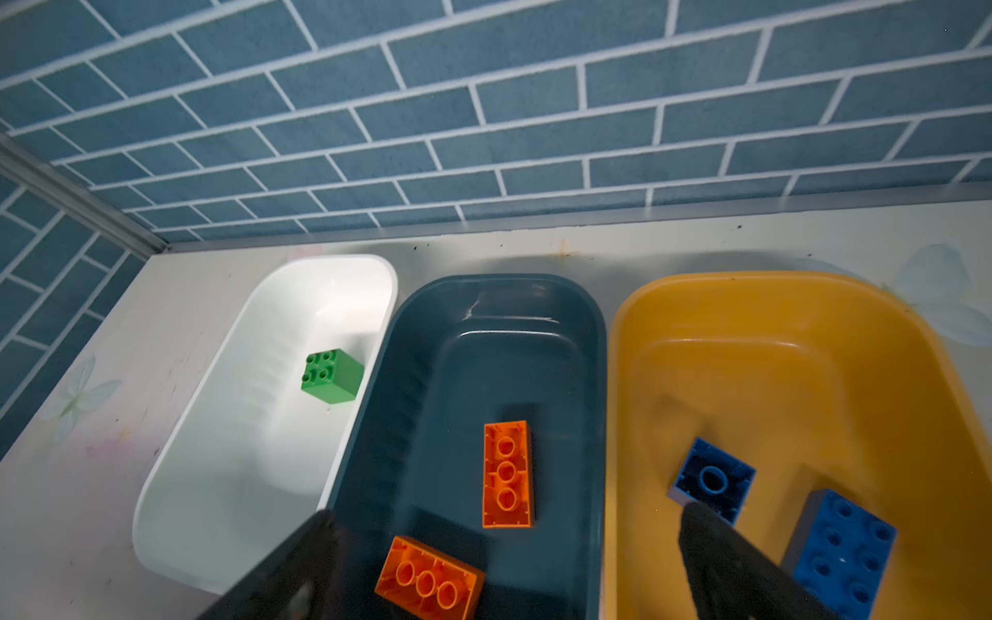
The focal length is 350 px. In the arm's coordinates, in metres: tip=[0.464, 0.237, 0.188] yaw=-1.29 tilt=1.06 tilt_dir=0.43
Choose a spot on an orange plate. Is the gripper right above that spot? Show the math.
Orange plate: at (793, 367)
Spot straight below the gripper: (568, 547)
Gap right in the image ≈ 0.170 m
Gap up in the image ≈ 0.100 m
Image right, in the arm's axes = (cos(yaw), sin(yaw)) = (cos(-1.29), sin(-1.29)) = (0.277, -0.961)
Image up, in the arm's axes = (-sin(yaw), cos(yaw)) = (0.961, 0.277)
Move = gap right * image right + gap up * image up = 0.170 * (0.277, -0.961) + 0.100 * (0.961, 0.277) = (0.143, -0.136) m
Goal = tip + move = (0.464, 0.237) + (0.143, -0.136) = (0.607, 0.101) m
Distance to move = sqrt(0.143^2 + (-0.136)^2) = 0.197 m
Lined up (within 0.02 m)? 0.197 >= 0.02, so no
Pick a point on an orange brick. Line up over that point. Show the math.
Orange brick: at (508, 476)
Spot straight below the gripper: (568, 547)
Gap right in the image ≈ -0.036 m
Gap up in the image ≈ 0.041 m
Image right, in the arm's axes = (cos(yaw), sin(yaw)) = (cos(-1.29), sin(-1.29)) = (0.277, -0.961)
Image up, in the arm's axes = (-sin(yaw), cos(yaw)) = (0.961, 0.277)
Move = gap right * image right + gap up * image up = -0.036 * (0.277, -0.961) + 0.041 * (0.961, 0.277) = (0.029, 0.046) m
Goal = tip + move = (0.464, 0.237) + (0.029, 0.046) = (0.493, 0.283) m
Distance to move = sqrt(0.029^2 + 0.046^2) = 0.054 m
Lined up before the move (within 0.02 m)? 0.054 >= 0.02, so no
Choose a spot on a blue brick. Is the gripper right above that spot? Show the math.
Blue brick: at (539, 93)
Spot straight below the gripper: (568, 547)
Gap right in the image ≈ 0.023 m, ignoring height (the point only appears left of the landing spot because of the viewpoint)
Gap up in the image ≈ 0.307 m
Image right, in the arm's axes = (cos(yaw), sin(yaw)) = (cos(-1.29), sin(-1.29)) = (0.277, -0.961)
Image up, in the arm's axes = (-sin(yaw), cos(yaw)) = (0.961, 0.277)
Move = gap right * image right + gap up * image up = 0.023 * (0.277, -0.961) + 0.307 * (0.961, 0.277) = (0.301, 0.063) m
Goal = tip + move = (0.464, 0.237) + (0.301, 0.063) = (0.765, 0.300) m
Distance to move = sqrt(0.301^2 + 0.063^2) = 0.308 m
Lined up (within 0.02 m)? 0.308 >= 0.02, so no
